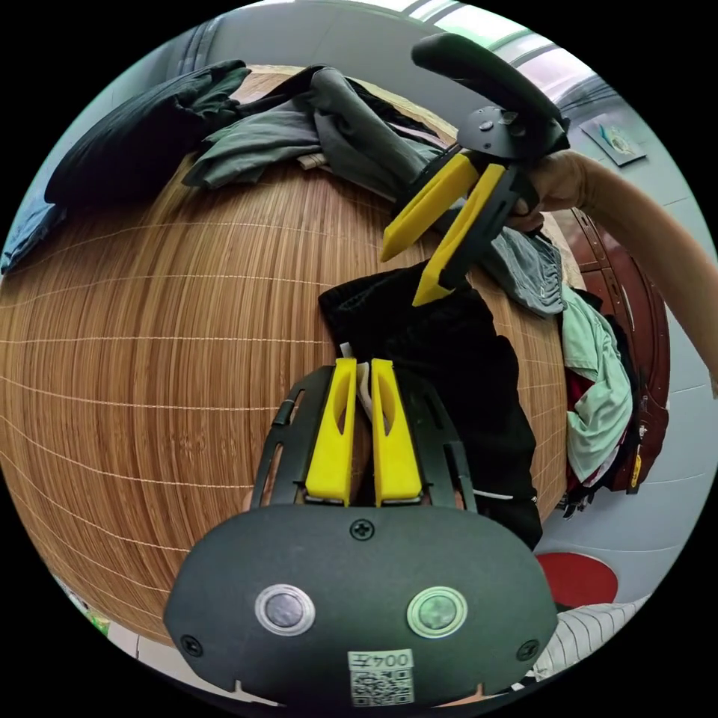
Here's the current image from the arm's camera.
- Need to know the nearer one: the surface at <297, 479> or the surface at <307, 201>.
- the surface at <297, 479>
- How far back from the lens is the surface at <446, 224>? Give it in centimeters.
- 20.2 cm
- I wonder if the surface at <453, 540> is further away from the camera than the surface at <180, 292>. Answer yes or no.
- no
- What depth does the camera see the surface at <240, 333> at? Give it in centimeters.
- 12.4 cm
